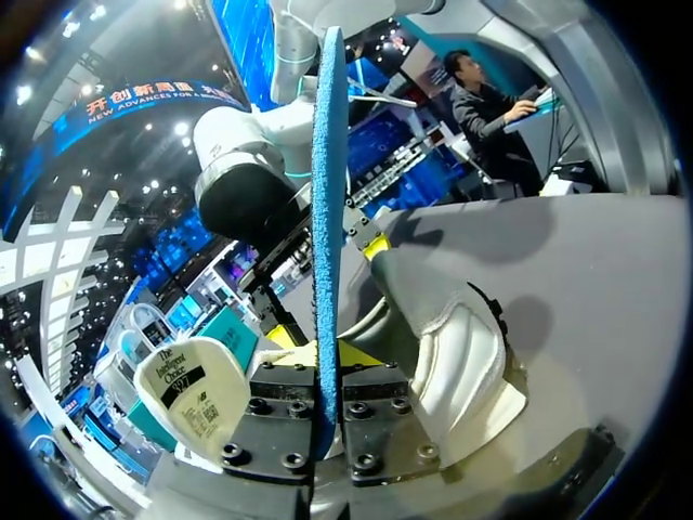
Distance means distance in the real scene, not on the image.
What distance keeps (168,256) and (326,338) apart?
6.871m

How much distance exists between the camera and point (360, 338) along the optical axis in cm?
13.6

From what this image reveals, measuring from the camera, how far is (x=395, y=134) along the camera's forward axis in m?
2.333

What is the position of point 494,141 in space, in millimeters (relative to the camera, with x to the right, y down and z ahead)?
(800, -608, 866)

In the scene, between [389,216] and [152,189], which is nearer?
[389,216]

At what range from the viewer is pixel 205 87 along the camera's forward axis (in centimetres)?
329.7

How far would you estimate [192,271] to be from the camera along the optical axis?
17.397 feet

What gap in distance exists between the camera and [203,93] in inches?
126.66

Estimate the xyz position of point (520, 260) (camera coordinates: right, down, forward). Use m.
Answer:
(0.188, 0.001, 0.183)

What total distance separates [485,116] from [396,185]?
146.5 centimetres

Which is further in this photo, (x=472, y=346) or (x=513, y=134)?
(x=513, y=134)

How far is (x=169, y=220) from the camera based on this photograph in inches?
192.86

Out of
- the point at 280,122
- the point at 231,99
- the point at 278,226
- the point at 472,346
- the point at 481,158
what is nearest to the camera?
the point at 472,346

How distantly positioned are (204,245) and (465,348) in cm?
635.6

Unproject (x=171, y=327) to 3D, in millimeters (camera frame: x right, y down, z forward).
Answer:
(-4357, 1777, 4605)

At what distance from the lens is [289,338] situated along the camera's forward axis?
171 mm

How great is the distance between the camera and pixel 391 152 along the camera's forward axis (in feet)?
7.858

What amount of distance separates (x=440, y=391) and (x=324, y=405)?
50 mm

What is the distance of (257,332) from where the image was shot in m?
0.736

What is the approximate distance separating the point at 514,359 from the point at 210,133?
1.284 feet

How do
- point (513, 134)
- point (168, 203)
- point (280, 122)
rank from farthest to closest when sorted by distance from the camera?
1. point (168, 203)
2. point (513, 134)
3. point (280, 122)

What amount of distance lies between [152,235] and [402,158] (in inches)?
257.12
